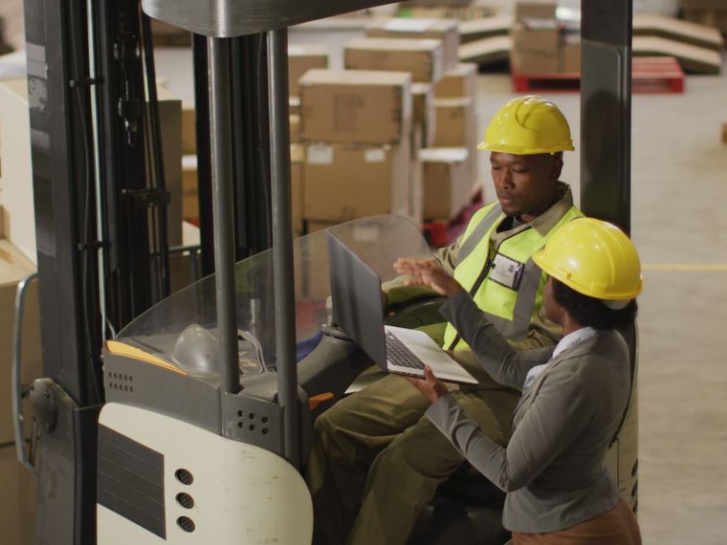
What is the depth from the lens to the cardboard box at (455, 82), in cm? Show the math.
Edges: (434, 84), (476, 84)
Physical size across the line of sight ≈ 32.1 cm
Size in pixels = 476 − 434 = 42 px
Focal length ≈ 1310 px
Distance from the camera = focal length × physical size ÷ size in pixels = 1310 × 32.1 ÷ 42 = 1001.2 cm
